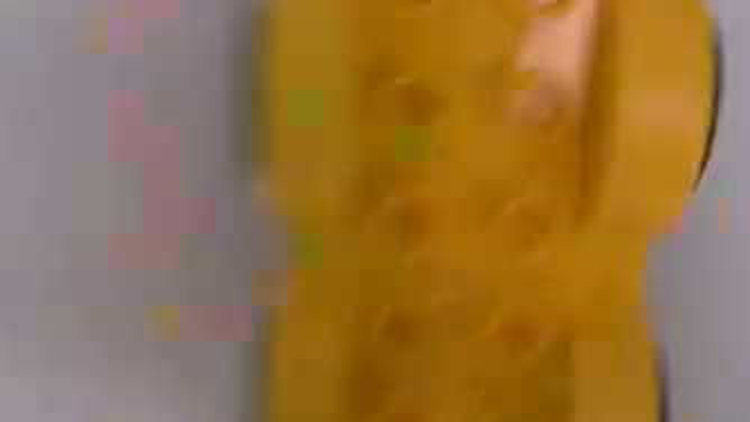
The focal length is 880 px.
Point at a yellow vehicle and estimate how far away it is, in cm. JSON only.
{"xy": [459, 248], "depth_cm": 11.7}
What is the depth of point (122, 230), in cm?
14.5
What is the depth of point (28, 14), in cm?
13.4
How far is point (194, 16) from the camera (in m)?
0.132
